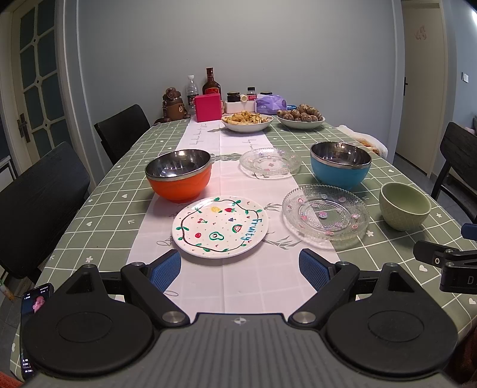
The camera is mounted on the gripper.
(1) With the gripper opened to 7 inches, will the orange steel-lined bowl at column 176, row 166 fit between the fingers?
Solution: yep
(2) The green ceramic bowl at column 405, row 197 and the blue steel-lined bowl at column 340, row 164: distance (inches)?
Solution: approx. 5.6 inches
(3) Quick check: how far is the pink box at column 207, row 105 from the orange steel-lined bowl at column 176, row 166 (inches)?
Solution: approx. 24.4 inches
